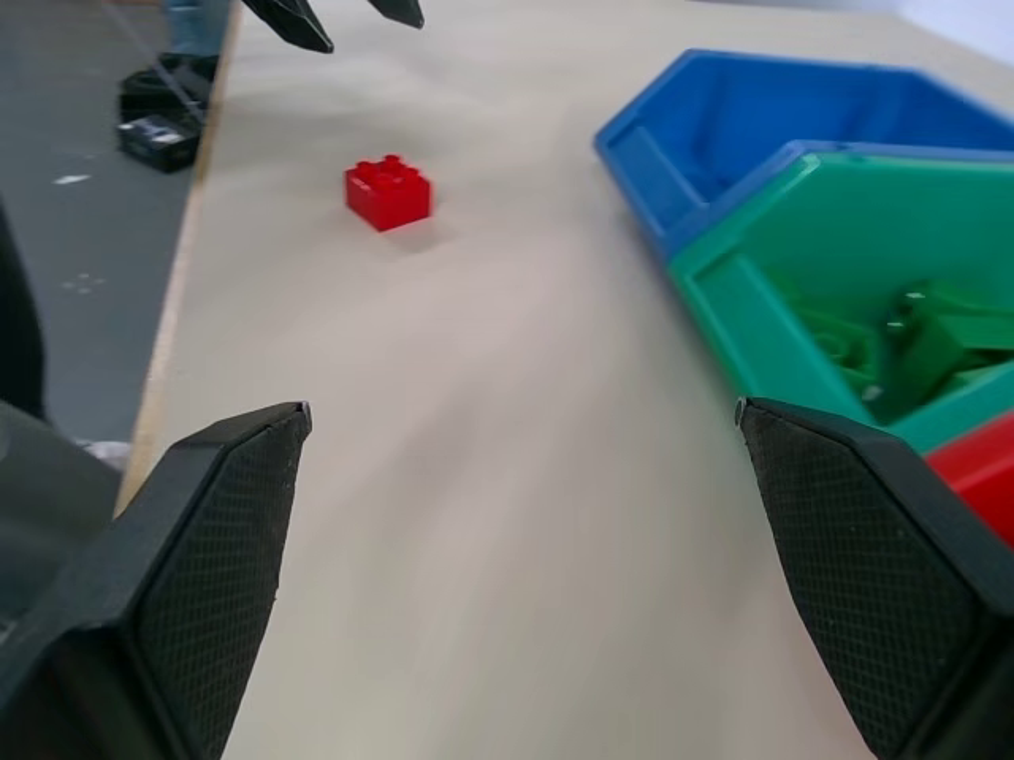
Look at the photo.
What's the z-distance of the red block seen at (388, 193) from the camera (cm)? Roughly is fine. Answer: About 30 centimetres
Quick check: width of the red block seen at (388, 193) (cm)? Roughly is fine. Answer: About 4 centimetres
